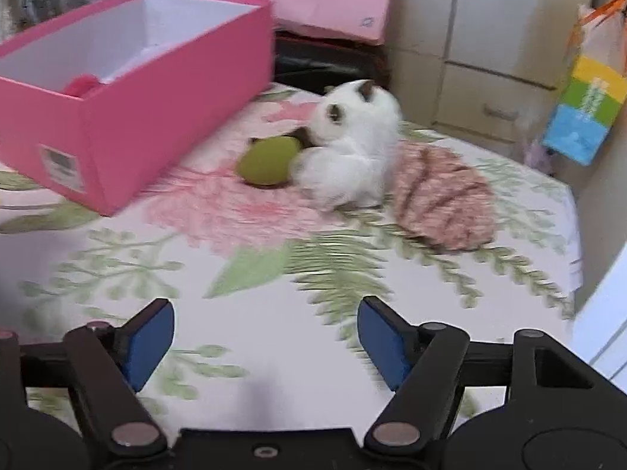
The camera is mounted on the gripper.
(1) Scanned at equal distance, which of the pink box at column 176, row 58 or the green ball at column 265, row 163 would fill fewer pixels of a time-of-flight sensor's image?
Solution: The green ball
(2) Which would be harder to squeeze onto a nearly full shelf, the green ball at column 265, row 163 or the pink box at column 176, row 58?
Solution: The pink box
